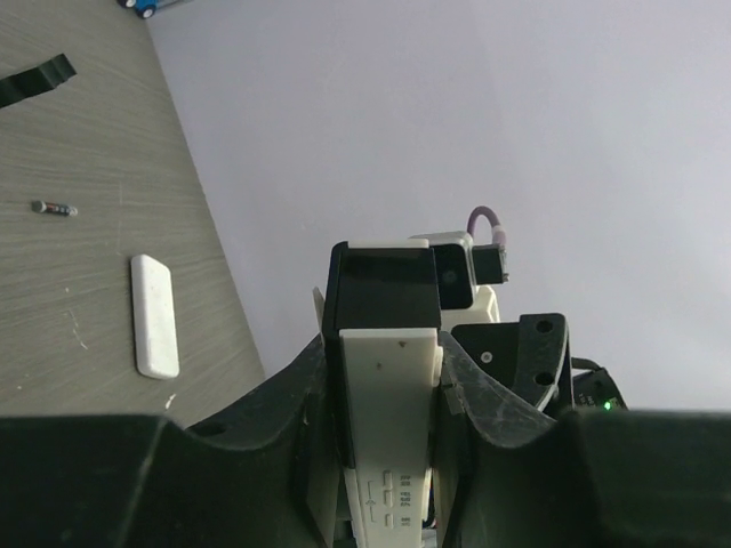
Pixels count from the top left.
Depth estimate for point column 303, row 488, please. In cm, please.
About 7.4 centimetres
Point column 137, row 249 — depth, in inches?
About 22.7 inches
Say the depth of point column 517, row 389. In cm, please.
About 20.9 centimetres
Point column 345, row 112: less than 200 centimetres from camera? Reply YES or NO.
YES
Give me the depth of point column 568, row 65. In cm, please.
About 76.4 centimetres
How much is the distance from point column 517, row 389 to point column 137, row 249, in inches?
About 19.5 inches
